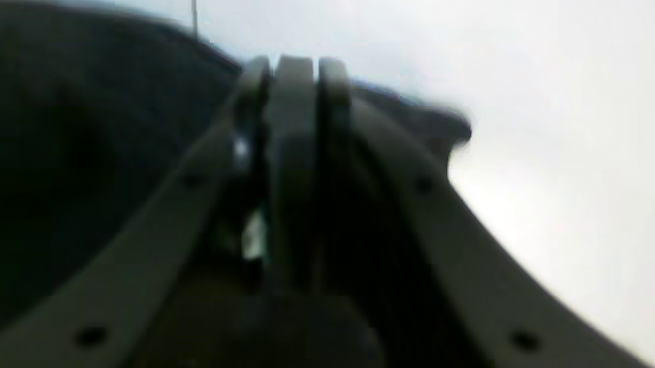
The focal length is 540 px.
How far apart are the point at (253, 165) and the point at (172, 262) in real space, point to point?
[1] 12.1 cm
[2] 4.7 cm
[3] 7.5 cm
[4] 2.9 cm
[4]

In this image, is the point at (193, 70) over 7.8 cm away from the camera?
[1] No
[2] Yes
[2]

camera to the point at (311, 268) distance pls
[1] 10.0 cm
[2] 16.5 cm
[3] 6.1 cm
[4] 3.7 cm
[1]

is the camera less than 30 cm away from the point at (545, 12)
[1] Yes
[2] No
[1]

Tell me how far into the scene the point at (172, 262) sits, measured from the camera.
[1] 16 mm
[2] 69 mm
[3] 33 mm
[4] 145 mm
[2]

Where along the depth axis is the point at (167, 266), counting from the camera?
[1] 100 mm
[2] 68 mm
[2]

